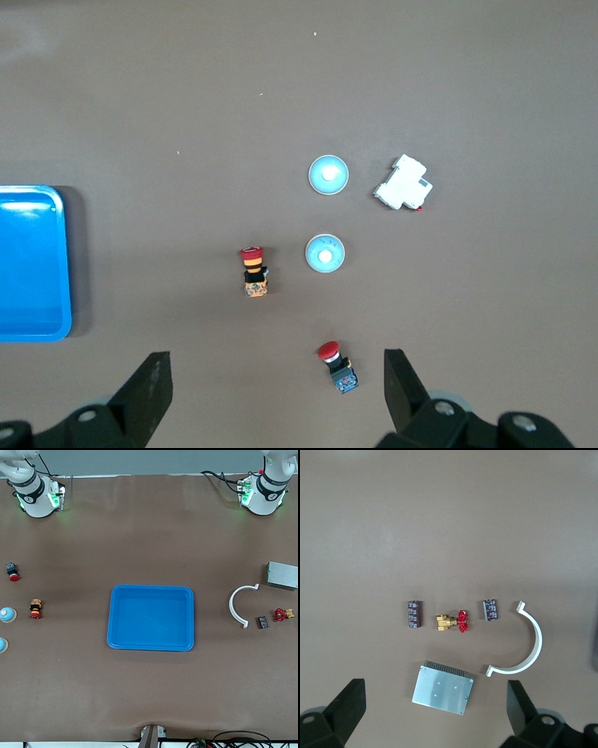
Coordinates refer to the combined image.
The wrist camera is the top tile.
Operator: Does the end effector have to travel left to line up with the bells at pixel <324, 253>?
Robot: No
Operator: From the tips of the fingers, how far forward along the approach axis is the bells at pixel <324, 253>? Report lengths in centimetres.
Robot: Approx. 40.6 centimetres
